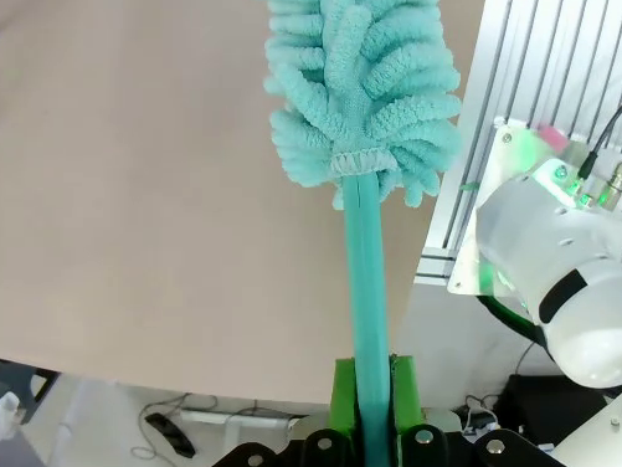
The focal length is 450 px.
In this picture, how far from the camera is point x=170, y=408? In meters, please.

1.882m

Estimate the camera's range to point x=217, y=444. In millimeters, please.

2007mm

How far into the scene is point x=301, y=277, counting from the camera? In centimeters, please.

41.3cm

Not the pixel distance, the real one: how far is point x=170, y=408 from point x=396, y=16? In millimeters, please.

2075mm

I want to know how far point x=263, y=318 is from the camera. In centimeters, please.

43.9cm

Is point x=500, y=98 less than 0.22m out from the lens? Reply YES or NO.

NO

